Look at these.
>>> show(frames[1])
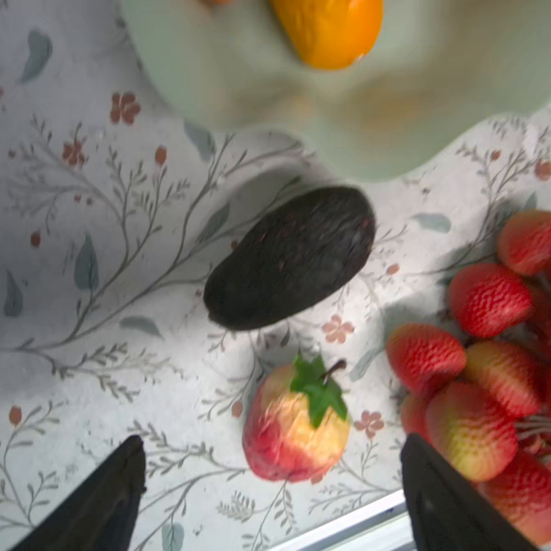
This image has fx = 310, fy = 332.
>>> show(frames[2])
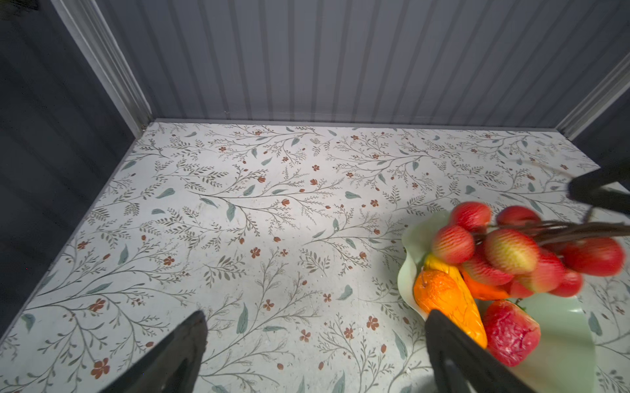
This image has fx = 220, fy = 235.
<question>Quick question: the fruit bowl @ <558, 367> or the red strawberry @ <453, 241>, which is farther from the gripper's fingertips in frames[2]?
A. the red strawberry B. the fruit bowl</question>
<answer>B</answer>
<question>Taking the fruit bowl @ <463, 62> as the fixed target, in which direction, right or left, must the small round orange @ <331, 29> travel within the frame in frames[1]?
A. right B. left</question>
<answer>A</answer>
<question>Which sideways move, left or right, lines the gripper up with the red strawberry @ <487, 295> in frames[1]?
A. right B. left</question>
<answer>A</answer>
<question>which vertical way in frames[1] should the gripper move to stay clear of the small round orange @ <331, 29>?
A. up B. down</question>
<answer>B</answer>
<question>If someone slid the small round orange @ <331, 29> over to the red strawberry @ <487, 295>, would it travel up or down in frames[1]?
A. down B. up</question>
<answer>A</answer>
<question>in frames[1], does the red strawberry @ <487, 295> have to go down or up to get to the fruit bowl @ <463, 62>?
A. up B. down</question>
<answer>A</answer>
